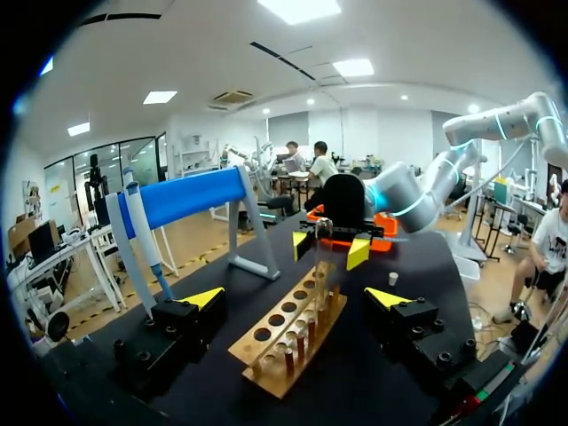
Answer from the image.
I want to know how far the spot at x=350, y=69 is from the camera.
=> 7.5 feet.
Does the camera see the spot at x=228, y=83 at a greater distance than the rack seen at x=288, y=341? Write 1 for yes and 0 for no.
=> 1
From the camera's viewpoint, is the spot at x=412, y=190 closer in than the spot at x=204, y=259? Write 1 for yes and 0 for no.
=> 1
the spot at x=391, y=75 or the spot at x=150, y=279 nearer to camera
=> The spot at x=150, y=279.
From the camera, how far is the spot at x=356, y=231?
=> 0.9 feet.
